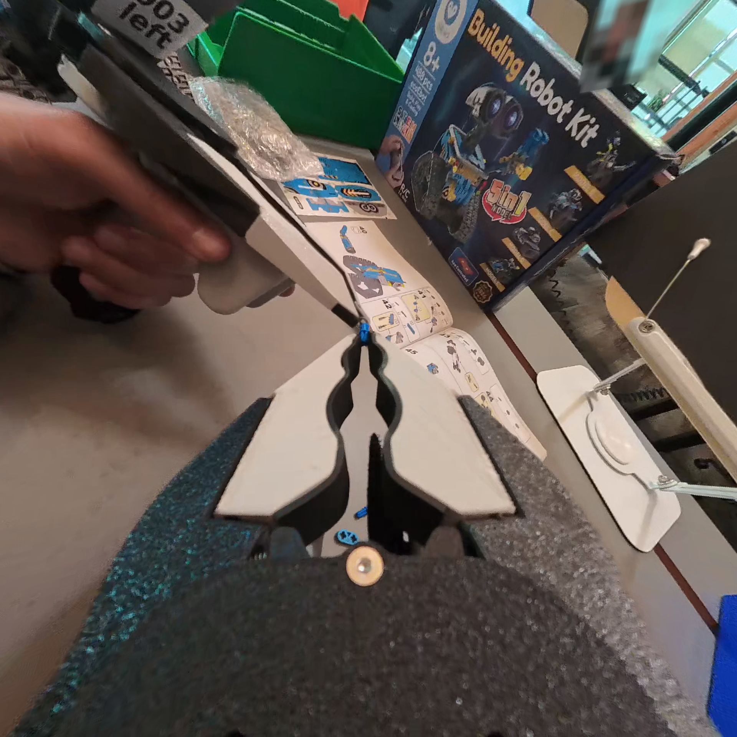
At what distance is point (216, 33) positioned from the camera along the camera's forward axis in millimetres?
439

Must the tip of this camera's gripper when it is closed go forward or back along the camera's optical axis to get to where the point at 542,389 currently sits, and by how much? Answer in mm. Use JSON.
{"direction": "forward", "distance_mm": 254}

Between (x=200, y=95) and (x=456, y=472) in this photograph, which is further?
(x=200, y=95)

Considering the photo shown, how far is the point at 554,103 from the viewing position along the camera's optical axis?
303 millimetres

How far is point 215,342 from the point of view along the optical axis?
23.8cm

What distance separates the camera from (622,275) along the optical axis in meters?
0.33

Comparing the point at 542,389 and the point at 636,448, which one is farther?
the point at 636,448

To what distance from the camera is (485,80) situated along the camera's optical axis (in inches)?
13.60

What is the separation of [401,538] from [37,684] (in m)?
0.19

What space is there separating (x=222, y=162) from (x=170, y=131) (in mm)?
23

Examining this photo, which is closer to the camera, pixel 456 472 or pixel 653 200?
pixel 456 472

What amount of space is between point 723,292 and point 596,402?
0.675 feet

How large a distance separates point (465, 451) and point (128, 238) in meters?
0.18

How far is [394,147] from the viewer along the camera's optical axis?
47.4 centimetres

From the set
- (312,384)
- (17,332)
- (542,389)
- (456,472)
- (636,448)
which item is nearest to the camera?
(456,472)

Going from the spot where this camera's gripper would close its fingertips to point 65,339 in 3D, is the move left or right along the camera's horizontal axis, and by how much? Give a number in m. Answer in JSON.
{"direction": "left", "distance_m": 0.190}

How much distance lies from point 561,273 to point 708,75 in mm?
2705

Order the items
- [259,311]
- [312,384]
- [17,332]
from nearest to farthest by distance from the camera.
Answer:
[312,384]
[17,332]
[259,311]

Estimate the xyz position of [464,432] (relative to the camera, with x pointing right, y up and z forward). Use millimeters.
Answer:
(26, -17, 82)

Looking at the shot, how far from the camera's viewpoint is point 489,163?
370 mm

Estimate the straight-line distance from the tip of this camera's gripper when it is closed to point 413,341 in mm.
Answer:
188

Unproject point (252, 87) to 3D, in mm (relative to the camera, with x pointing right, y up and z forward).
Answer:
(-139, 337, 371)

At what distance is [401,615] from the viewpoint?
0.05 m

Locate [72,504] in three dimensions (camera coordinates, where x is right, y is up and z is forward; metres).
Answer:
(-0.153, -0.070, 0.160)

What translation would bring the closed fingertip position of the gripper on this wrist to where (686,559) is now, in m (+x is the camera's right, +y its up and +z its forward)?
(0.382, -0.244, 0.218)

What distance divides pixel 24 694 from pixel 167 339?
0.599 feet

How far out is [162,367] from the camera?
0.697ft
